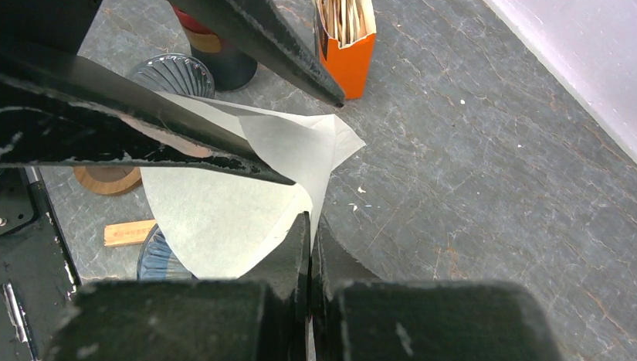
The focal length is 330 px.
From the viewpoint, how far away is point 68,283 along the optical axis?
0.388 metres

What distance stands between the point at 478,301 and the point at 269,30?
0.072 meters

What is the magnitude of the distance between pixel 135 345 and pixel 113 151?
52 millimetres

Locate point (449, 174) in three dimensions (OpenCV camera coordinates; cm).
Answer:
(17.6, -0.8, 44.8)

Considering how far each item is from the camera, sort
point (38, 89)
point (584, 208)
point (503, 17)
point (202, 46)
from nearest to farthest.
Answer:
point (38, 89) → point (202, 46) → point (584, 208) → point (503, 17)

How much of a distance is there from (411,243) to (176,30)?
1.517ft

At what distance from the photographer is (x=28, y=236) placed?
1.318 feet

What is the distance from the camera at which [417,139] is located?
1.515ft

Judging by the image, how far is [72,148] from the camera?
0.063 meters

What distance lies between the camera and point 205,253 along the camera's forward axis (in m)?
0.143

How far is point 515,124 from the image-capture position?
1.556 ft

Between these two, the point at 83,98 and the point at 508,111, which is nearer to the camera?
the point at 83,98

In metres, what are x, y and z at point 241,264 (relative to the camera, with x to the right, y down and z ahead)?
(-0.034, 0.037, 0.145)

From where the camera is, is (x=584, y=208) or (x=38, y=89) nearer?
(x=38, y=89)

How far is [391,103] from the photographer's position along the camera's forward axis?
0.479 metres

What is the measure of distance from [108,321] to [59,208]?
49.4 centimetres

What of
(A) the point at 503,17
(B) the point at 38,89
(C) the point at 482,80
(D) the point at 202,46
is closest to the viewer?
(B) the point at 38,89

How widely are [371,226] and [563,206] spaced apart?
0.841 ft

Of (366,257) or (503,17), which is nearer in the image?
(366,257)

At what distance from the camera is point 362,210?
42.8cm

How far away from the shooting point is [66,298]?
1.257ft

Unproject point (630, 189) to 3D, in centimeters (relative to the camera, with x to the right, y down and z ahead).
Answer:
(41.9, 1.3, 44.9)

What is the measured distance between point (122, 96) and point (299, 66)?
4.4 centimetres
